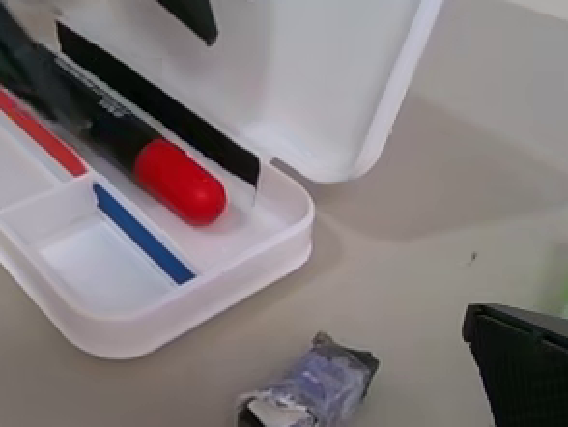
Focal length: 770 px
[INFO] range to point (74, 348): 22.0 cm
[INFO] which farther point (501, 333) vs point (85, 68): Point (85, 68)
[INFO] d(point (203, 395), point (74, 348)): 4.2 cm
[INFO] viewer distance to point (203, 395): 21.2 cm
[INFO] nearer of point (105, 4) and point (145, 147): Point (145, 147)
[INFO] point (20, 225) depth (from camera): 25.0 cm
